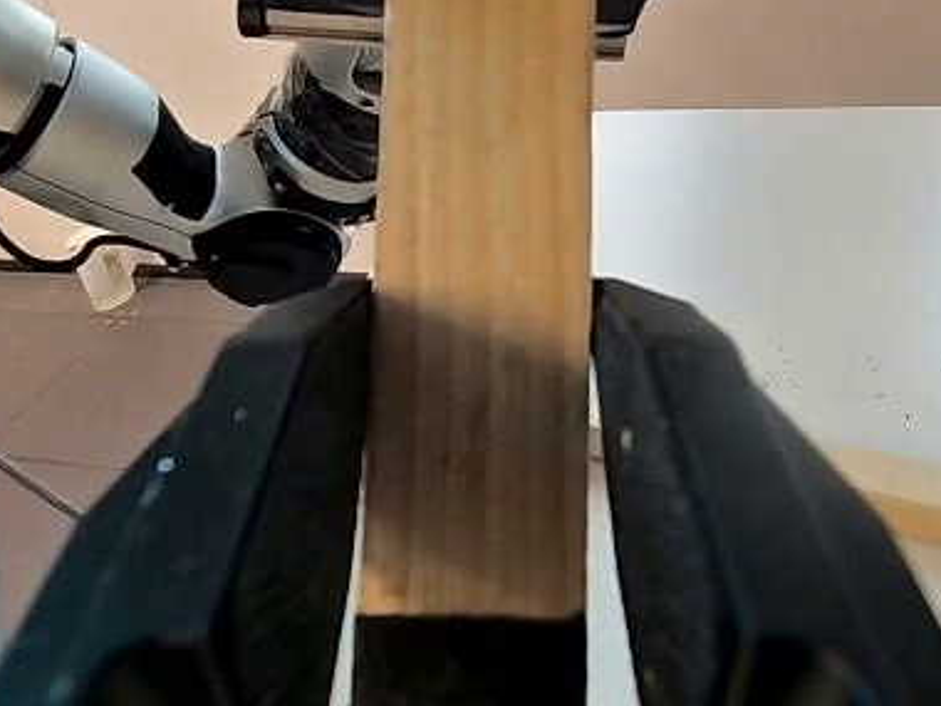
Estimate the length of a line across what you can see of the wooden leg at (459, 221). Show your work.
Real size ≈ 2.8 cm
Opposite edges: (381, 220), (591, 225)
Size in the image = √((591 - 381)² + (225 - 220)²) = 210 px
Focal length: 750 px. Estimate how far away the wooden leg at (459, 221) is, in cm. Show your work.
Depth = focal length · real size / size in the image = 750 · 2.8 / 210 = 10.0 cm
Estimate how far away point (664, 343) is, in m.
0.076
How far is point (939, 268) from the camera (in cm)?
54.0
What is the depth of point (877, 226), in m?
0.596
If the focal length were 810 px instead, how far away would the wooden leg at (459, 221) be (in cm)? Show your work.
Depth = focal length · real size / size in the image = 810 · 2.8 / 210 = 10.8 cm
